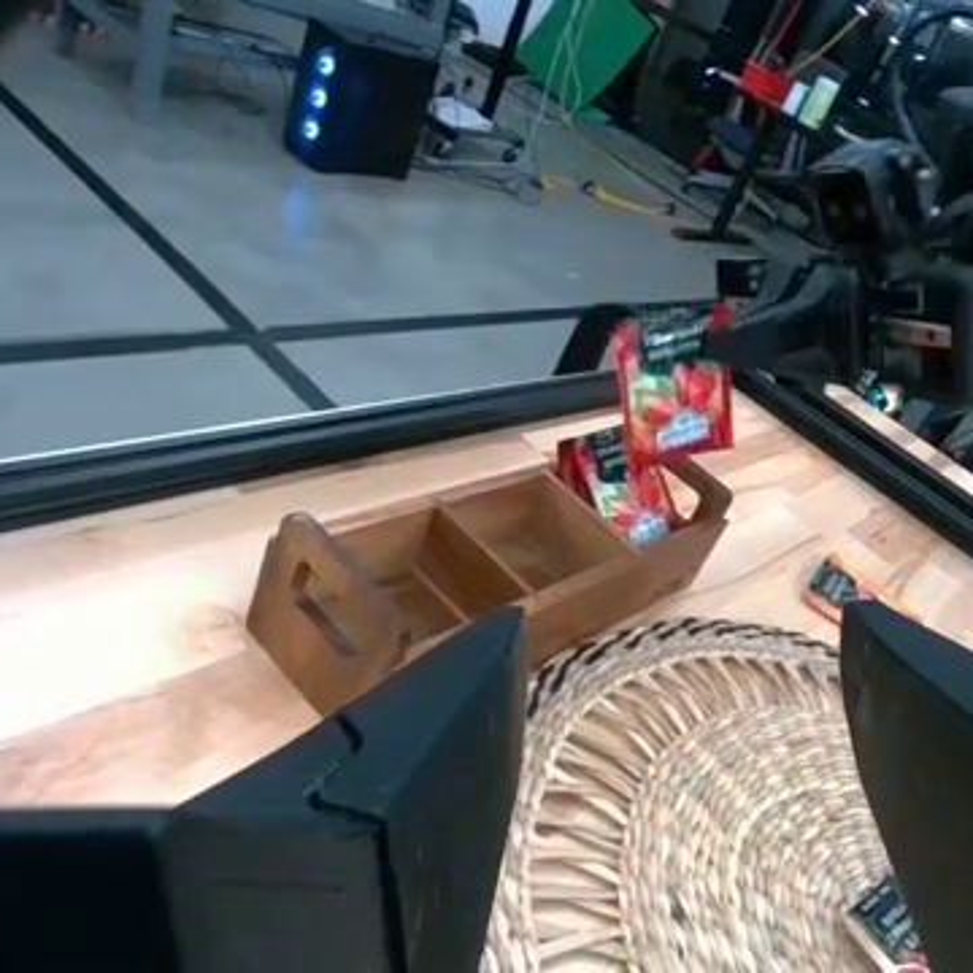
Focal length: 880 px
The red tea sachet at (674, 387) lies roughly 32 centimeters from the fingertips.
In the left-right direction, the wooden divided tray at (374, 585) is displaced from the claw by 10 centimeters to the left.
The approach-axis offset between the TCP and the wooden divided tray at (374, 585) is 19 centimeters.
